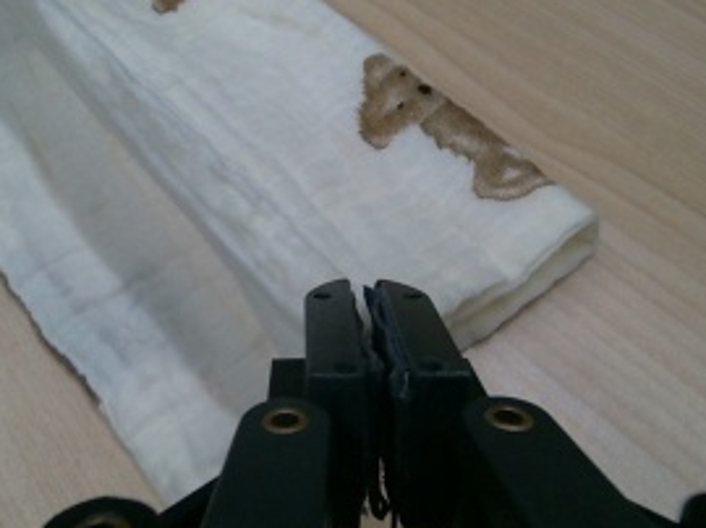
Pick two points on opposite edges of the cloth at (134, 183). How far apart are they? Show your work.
Real span ≈ 14.9 cm
Endpoints: (7, 275), (353, 26)
Span in pixels = √((353 - 7)² + (275 - 26)²) = 426 px
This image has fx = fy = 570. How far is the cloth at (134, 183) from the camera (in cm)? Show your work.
Depth = focal length · real span / span in pixels = 570 · 14.9 / 426 = 19.9 cm
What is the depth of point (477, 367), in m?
0.153
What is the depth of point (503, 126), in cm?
19.6
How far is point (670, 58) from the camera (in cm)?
20.9
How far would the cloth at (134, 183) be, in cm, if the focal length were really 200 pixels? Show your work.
Depth = focal length · real span / span in pixels = 200 · 14.9 / 426 = 7.0 cm
